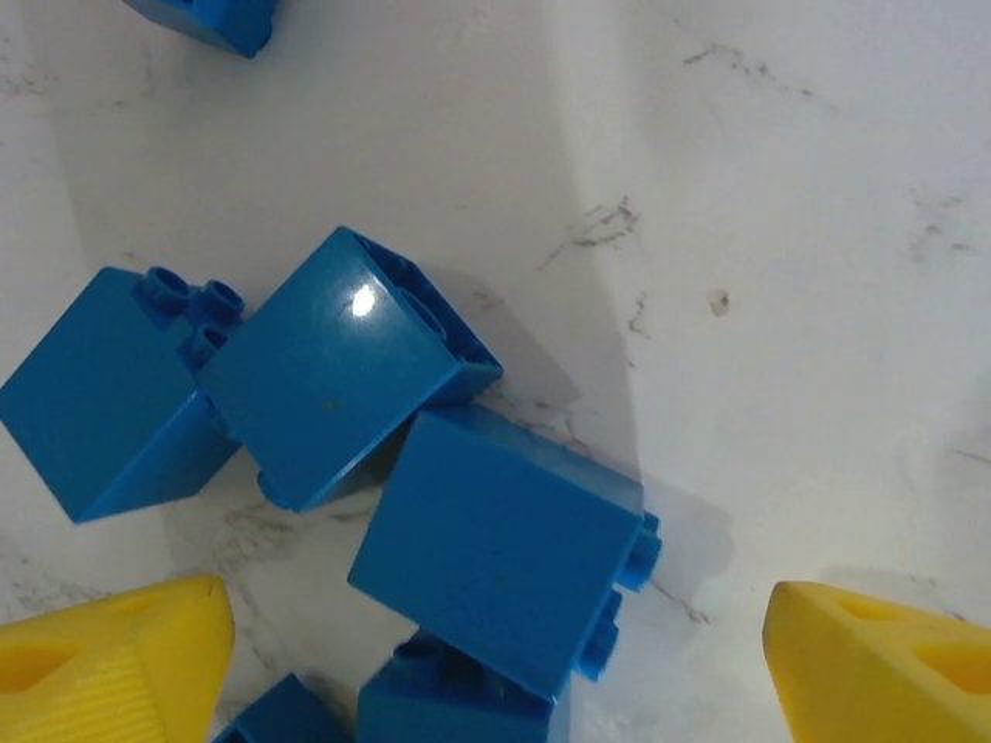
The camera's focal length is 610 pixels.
- Suppose the small glossy blue plastic brick at <109, 410> stays put and the blue lego at <500, 540> is blown toward it. Would the blue lego at <500, 540> drift to the right in the photo?
= no
- Which way does the blue lego at <500, 540> slide in the picture if it's pulled away from the small glossy blue plastic brick at <109, 410>, left or right?
= right
